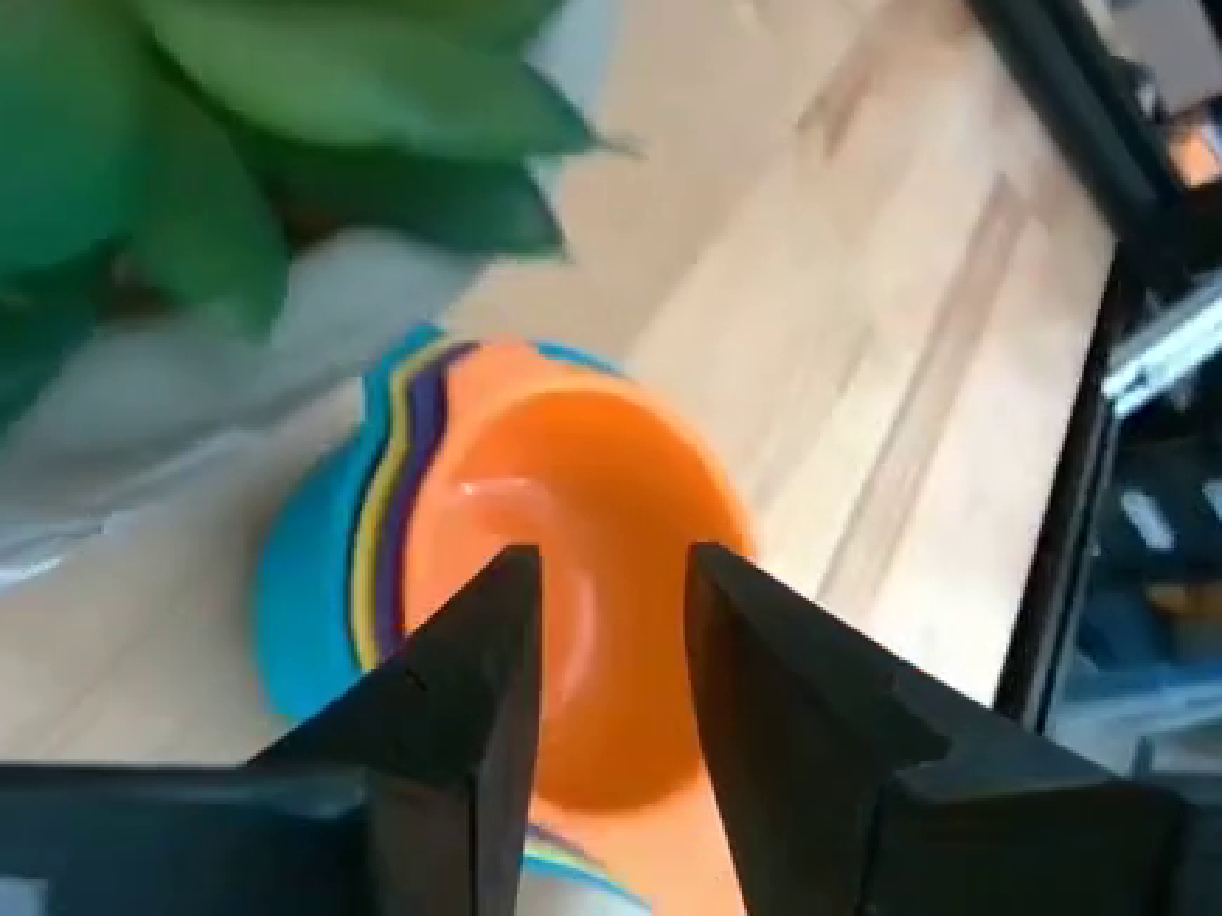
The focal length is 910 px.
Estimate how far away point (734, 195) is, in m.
0.301
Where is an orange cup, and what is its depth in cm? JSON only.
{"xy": [577, 476], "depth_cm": 18.1}
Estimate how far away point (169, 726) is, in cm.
16.6
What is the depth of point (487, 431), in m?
0.157
